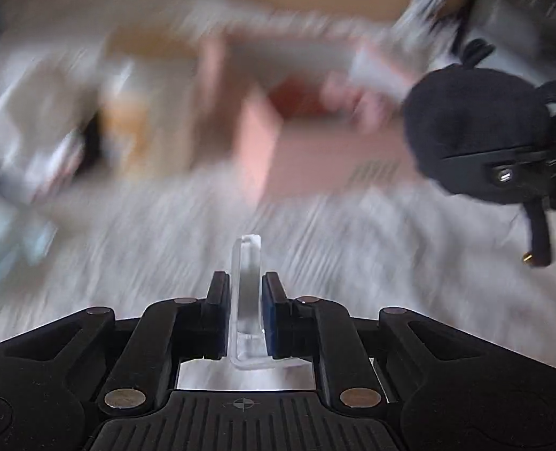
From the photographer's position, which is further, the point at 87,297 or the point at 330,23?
the point at 330,23

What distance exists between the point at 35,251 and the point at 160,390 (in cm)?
21.2

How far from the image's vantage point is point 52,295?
0.212 meters

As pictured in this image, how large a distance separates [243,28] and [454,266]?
1.009ft

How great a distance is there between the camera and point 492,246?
32.7 cm

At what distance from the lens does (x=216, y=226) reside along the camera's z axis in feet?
0.913

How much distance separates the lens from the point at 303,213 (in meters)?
0.306

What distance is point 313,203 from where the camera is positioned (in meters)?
0.316

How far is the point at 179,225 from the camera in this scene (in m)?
0.272

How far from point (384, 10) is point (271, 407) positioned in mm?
551

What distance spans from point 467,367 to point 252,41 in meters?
0.399

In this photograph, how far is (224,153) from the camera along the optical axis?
0.334 m

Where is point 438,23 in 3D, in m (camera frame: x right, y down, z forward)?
(0.225, -0.270, 0.474)

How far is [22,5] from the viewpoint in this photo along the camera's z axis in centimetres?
31.1

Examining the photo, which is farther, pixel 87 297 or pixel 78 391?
pixel 87 297

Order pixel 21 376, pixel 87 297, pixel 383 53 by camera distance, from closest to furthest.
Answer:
pixel 21 376 < pixel 87 297 < pixel 383 53

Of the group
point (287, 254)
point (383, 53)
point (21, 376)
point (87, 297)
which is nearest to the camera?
point (21, 376)

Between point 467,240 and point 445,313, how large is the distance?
9.0cm

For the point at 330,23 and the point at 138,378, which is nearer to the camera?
the point at 138,378

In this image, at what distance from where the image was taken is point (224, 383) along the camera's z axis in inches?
7.98

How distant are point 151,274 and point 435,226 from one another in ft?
0.765

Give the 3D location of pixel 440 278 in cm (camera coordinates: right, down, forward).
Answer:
(12.4, 4.1, 29.0)

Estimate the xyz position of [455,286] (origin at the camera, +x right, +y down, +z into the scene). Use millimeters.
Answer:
(136, 48, 286)
